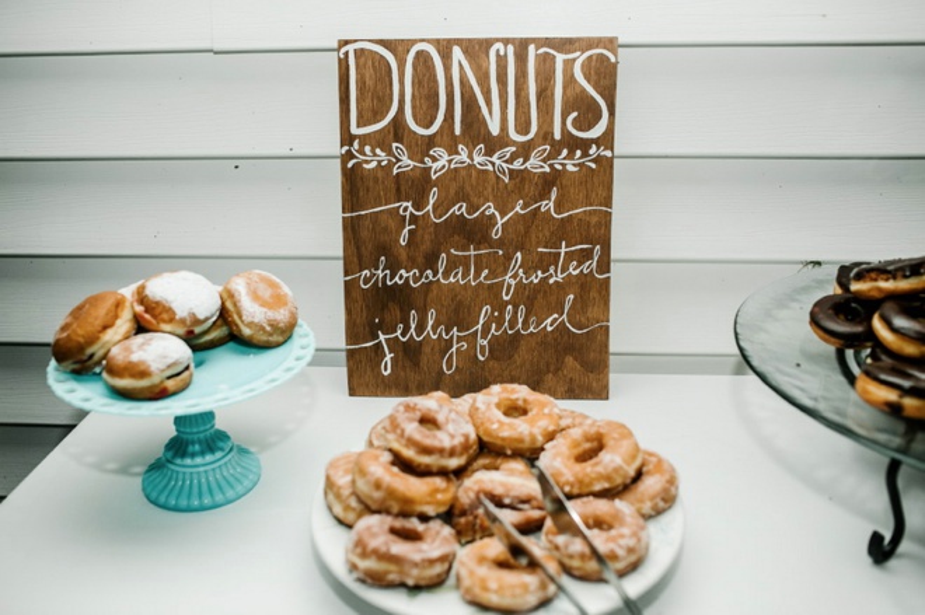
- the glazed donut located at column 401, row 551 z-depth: 0.99 meters
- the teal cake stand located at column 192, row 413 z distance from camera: 1.17 meters
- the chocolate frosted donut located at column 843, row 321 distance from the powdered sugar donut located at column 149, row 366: 0.62 meters
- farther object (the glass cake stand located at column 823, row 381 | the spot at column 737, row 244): the spot at column 737, row 244
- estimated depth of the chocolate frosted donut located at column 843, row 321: 1.15 meters
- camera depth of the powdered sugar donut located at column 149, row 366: 1.07 meters
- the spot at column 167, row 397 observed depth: 1.09 meters
